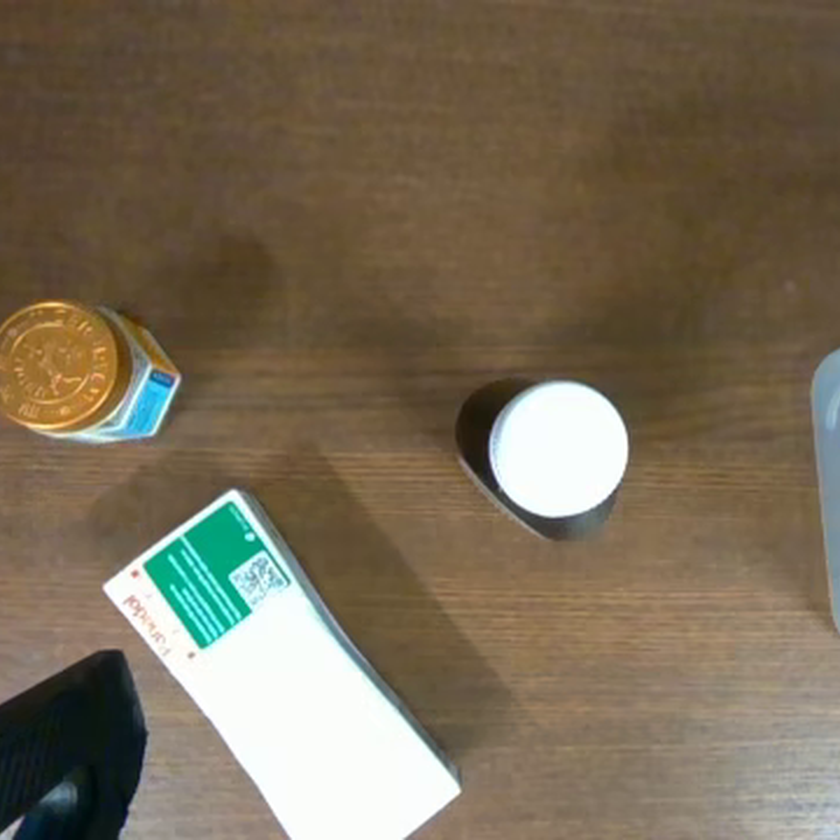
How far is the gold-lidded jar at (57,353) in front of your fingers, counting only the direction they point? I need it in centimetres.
13.5 centimetres
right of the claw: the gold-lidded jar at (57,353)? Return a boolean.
False
